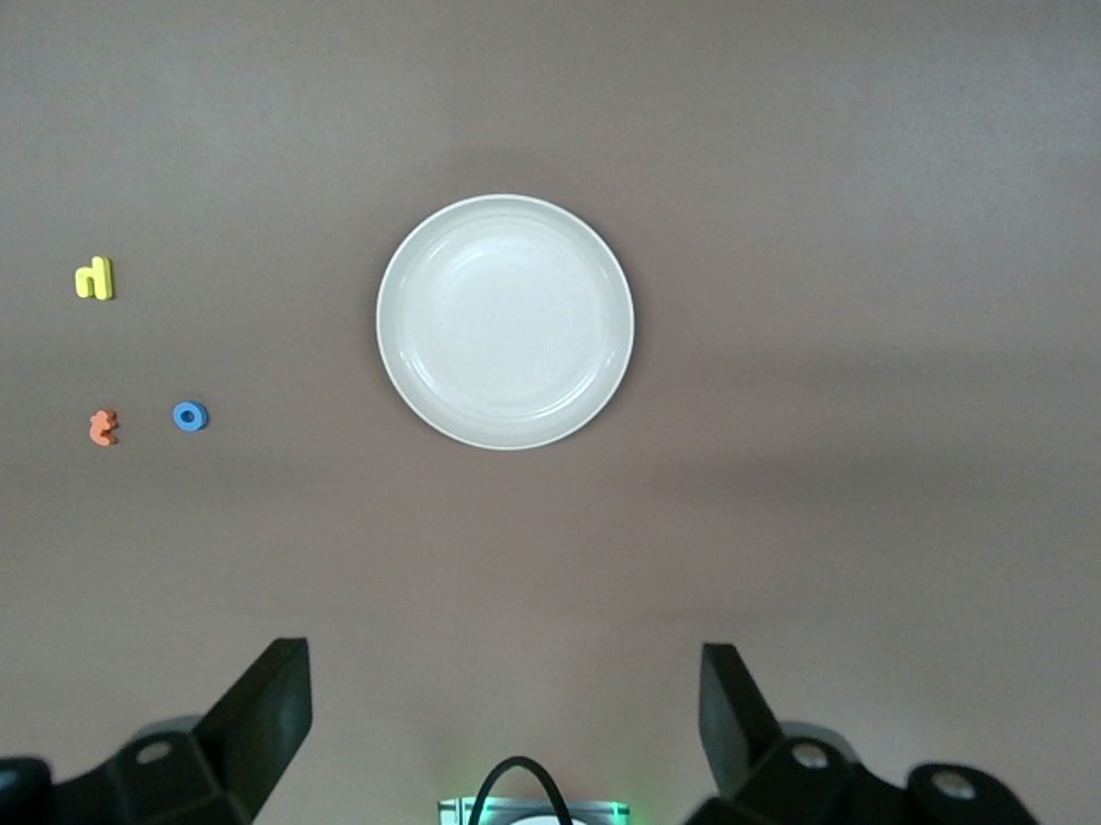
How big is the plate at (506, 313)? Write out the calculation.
True span ≈ 19.7 cm
Edge pixels: (377, 322), (632, 322)
Span in the image = 632 - 377 = 255 px
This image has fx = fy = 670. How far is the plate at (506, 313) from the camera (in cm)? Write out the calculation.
Depth = focal length × true span / span in the image = 670 × 19.7 / 255 = 51.8 cm
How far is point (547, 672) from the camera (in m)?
0.634
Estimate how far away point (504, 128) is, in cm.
49.5
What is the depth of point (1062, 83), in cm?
48.2
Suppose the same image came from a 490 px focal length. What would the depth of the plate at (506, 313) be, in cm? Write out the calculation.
Depth = focal length × true span / span in the image = 490 × 19.7 / 255 = 37.9 cm
